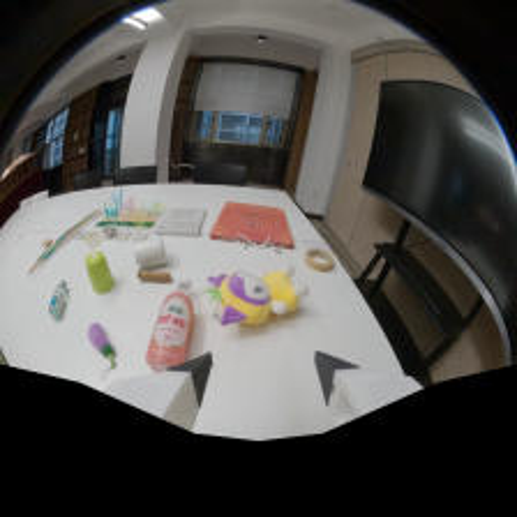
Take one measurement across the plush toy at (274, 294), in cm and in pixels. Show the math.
True size ≈ 17.9 cm
Endpoints: (221, 300), (308, 291)
Size in pixels = sqrt((308 - 221)^2 + (300 - 291)^2) = 87 px
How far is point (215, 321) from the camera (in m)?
0.405
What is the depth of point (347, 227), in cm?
235.6
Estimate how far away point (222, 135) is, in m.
4.046
